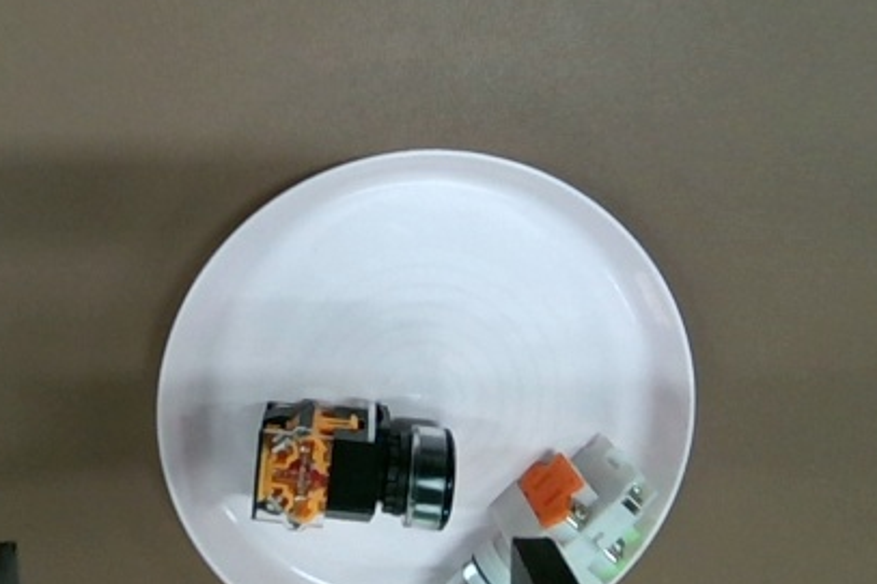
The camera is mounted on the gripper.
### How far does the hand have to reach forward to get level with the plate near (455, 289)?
The plate near (455, 289): 0.135 m.

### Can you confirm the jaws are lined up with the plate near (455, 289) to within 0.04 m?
no

